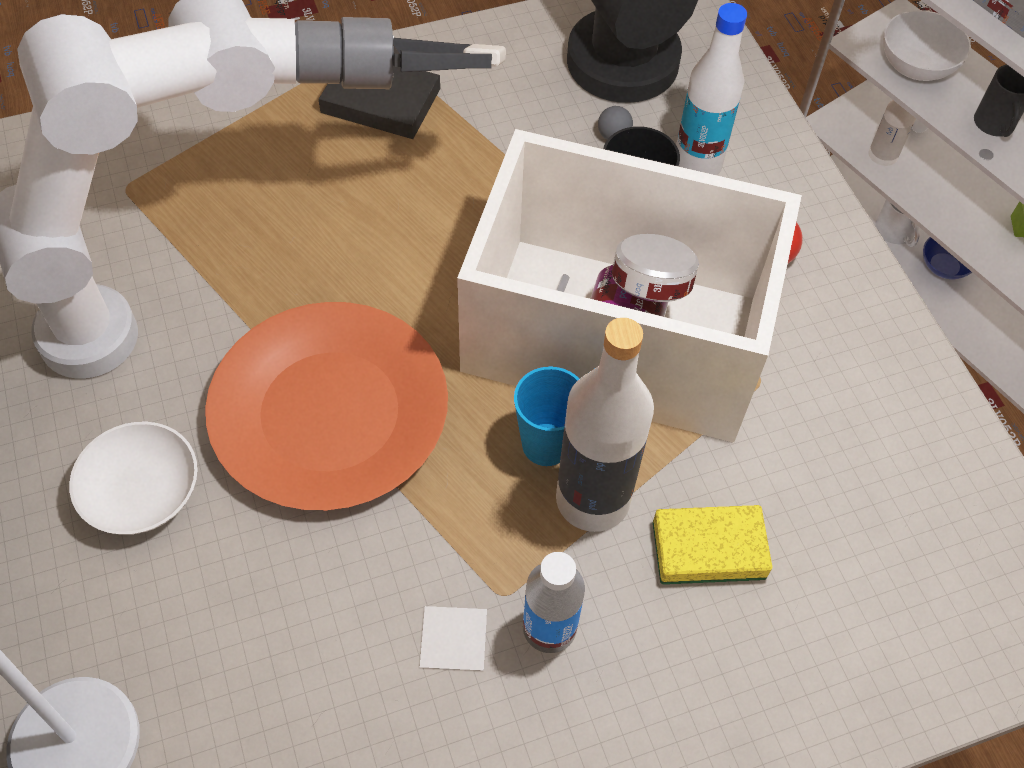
Input: Estimate how far from the lens the spot at pixel (x=65, y=229) is. Roughly is fine. Answer in a sentence.
Output: The depth is 109 cm.
Input: For this image, determine the depth of the tile located at (x=453, y=638). Roughly is fine. Tell me briefly.
Output: Around 111 cm.
Input: distance between the spot at pixel (x=94, y=469) and the spot at pixel (x=65, y=229)? Roughly is fine. Tell me briefly.
Output: Best guess: 25 cm.
Input: The can located at (x=655, y=267) is further than the bottle located at (x=553, y=603) by how much? Roughly is fine. Tell me briefly.
Output: 16 cm farther.
Input: What's the depth of the sponge located at (x=711, y=544) in this frame? Roughly is fine. Tell me briefly.
Output: About 113 cm.
Input: I'd like the distance from the camera to the spot at pixel (x=754, y=225). Roughly is fine. Tell me briefly.
Output: 122 cm from the camera.
